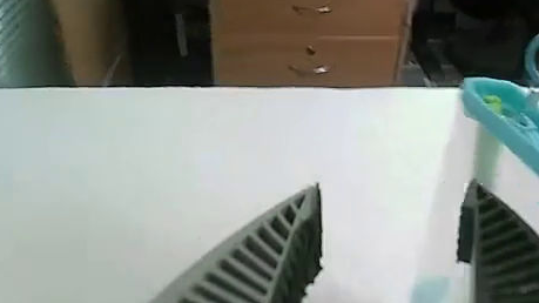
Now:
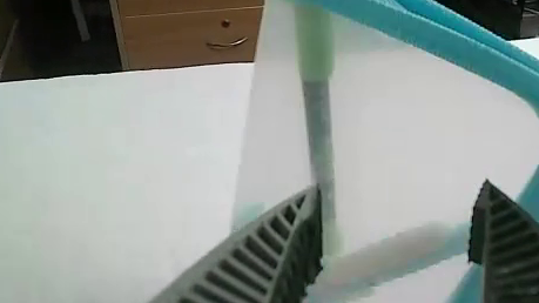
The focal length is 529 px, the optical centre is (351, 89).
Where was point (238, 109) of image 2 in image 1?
[320, 130]
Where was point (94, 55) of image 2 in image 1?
[193, 73]
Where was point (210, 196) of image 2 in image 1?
hidden
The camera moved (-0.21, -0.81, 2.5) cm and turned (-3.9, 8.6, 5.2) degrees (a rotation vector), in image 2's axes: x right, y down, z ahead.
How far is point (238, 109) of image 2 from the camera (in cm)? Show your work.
Same point in image 1: (320, 130)
Lens distortion: small
Corrected for the turn = (320, 130) rotated by (3.9, -8.6, -5.2) degrees = (242, 101)
Shift in y = 101 − 109 = -8 px, too small to triangulate
Depth ≈ 51.4 cm
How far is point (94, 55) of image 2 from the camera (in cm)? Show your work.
Same point in image 1: (193, 73)
Lens distortion: small
Corrected for the turn = (193, 73) rotated by (3.9, -8.6, -5.2) degrees = (98, 54)
Shift in x = 98 − 94 = 4 px, too small to triangulate
Depth ≈ 167.7 cm
